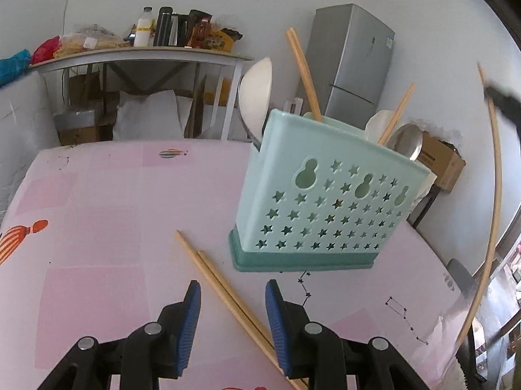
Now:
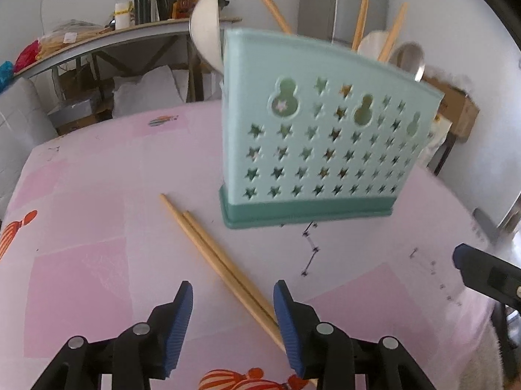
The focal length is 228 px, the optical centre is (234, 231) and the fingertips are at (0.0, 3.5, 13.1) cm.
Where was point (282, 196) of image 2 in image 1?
[286, 248]
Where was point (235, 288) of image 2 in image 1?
[243, 321]
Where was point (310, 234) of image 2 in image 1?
[304, 281]
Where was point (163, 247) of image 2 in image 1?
[180, 281]
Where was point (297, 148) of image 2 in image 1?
[306, 212]
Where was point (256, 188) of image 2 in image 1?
[267, 240]
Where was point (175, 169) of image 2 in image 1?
[188, 207]
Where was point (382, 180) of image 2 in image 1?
[368, 239]
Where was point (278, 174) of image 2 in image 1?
[287, 231]
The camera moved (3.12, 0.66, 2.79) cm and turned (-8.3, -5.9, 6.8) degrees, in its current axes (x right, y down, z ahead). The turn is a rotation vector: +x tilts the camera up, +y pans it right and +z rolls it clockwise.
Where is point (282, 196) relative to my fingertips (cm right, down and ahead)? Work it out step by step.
In image 1: (286, 248)
Lens distortion: small
Corrected for the turn = (286, 248) rotated by (8.3, 5.9, -6.8) degrees = (311, 207)
Shift in x = 311 - 282 = 29 px
Pixels from centre = 311 - 234 = 77 px
Depth = (focal length * move right - pixels from centre * move ahead) / shift = (228 * 3.12 - 77 * 2.79) / 29 = (711.36 - 214.83) / 29 = 496.53 / 29 = 17.1 cm
Right of the camera = (x - centre x) * depth / focal length = (282 - 234) * 17.1 / 228 = 3.6 cm
Down from the camera = (y - centre y) * depth / focal length = (196 - 231) * 17.1 / 228 = -2.6 cm
From the fingertips = (right, down, depth) - fingertips = (3.6, -2.6, 17.1) - (0.0, 3.5, 13.1) = (3.6, -6.1, 4.0) cm
Between the fingers? no
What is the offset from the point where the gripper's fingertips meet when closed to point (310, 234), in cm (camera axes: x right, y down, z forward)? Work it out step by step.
In image 1: (304, 281)
Lens distortion: small
Corrected for the turn = (304, 281) rotated by (8.3, 5.9, -6.8) degrees = (333, 238)
Shift in x = 333 - 310 = 23 px
Pixels from centre = 333 - 234 = 99 px
Depth = (focal length * move right - pixels from centre * move ahead) / shift = (228 * 3.12 - 99 * 2.79) / 23 = (711.36 - 276.21) / 23 = 435.15 / 23 = 18.9 cm
Right of the camera ≈ 6.6 cm
Down from the camera ≈ 0.2 cm
From the fingertips = (right, down, depth) - fingertips = (6.6, 0.2, 18.9) - (0.0, 3.5, 13.1) = (6.6, -3.3, 5.8) cm
Between the fingers? no
